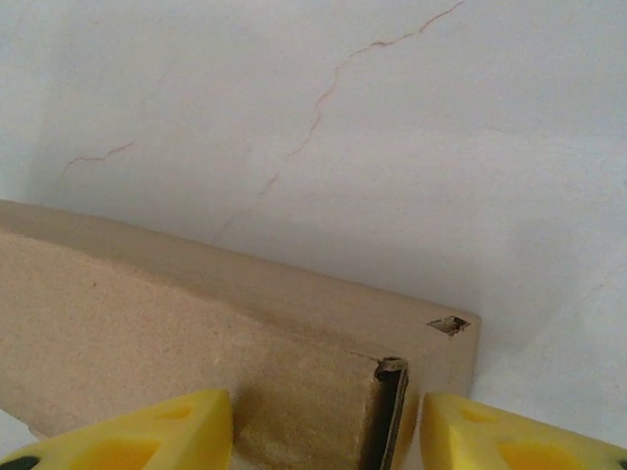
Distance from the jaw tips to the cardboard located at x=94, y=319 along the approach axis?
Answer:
2.7 centimeters.
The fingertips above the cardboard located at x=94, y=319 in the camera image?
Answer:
No.
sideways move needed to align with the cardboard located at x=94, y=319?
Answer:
Left 6.1 centimeters.
